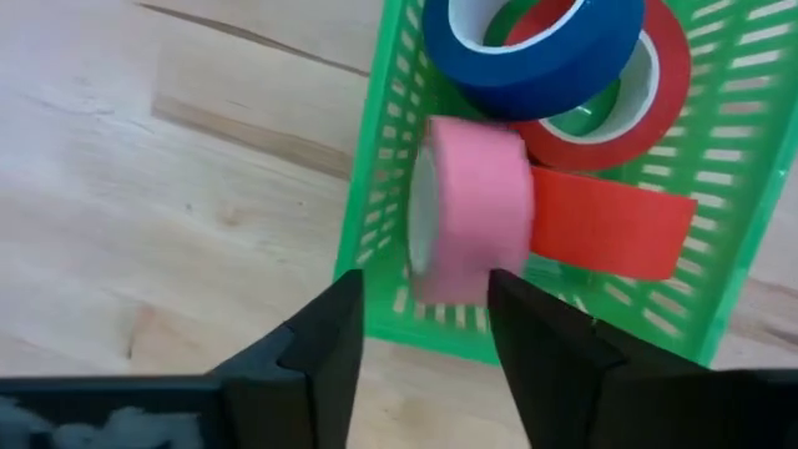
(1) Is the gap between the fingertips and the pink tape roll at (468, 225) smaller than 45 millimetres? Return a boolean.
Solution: True
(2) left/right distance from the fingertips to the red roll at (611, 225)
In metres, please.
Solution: Roughly 0.047 metres right for the red roll at (611, 225).
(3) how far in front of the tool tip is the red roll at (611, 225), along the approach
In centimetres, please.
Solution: Around 0.6 centimetres forward.
